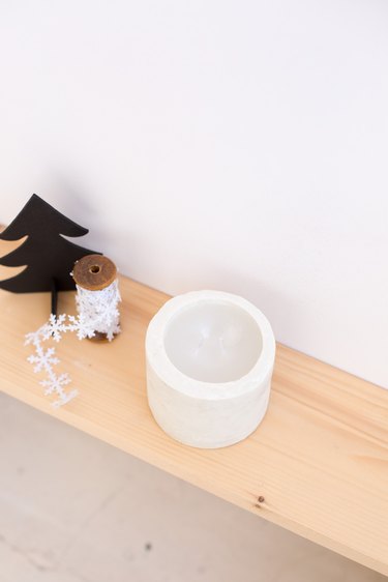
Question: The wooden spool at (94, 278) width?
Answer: Around 1.4 inches.

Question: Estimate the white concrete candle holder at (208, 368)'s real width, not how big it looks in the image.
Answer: Around 4.0 inches.

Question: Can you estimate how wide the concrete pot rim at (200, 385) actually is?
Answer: Around 4.0 inches.

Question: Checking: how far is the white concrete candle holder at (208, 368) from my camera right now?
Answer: Around 33.4 inches.

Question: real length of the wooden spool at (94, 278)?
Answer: Around 2.8 inches.

